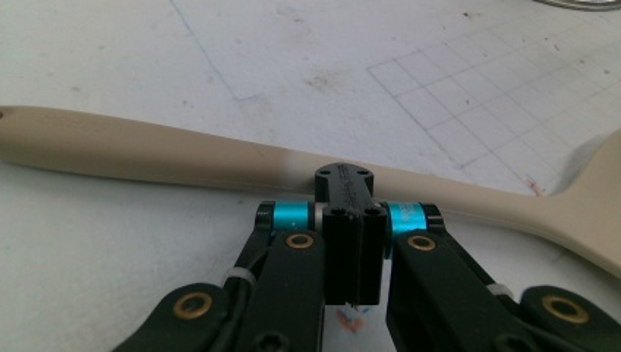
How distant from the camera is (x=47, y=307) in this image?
9.4cm

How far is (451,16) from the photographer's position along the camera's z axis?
210 millimetres

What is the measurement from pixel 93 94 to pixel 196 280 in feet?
0.334

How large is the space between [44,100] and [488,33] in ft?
0.810

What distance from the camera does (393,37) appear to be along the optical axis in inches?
7.46

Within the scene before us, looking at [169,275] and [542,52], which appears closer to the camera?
[169,275]

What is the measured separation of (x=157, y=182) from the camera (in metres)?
0.120

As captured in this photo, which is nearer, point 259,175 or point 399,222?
point 399,222

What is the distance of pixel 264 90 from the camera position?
15.4 cm

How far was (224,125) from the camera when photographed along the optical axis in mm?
139

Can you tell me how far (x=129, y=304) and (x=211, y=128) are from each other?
0.242 feet

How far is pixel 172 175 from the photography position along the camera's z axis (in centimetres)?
10.3

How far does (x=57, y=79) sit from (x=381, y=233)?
162mm

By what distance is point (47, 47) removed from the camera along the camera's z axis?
0.514 feet

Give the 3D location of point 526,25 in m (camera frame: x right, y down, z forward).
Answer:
(0.145, -0.101, 0.212)

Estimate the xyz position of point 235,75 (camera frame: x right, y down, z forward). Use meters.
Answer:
(-0.038, -0.050, 0.158)

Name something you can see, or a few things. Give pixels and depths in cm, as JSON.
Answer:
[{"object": "pale handle", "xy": [147, 154], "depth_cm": 9.5}]

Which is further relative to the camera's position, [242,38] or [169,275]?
[242,38]
